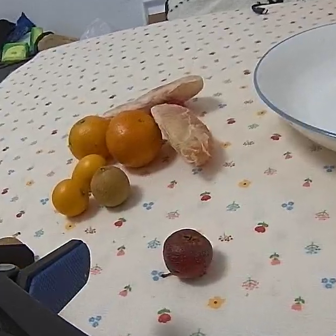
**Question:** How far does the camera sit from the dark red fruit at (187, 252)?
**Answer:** 7.3 in.

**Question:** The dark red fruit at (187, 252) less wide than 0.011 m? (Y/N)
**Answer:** N.

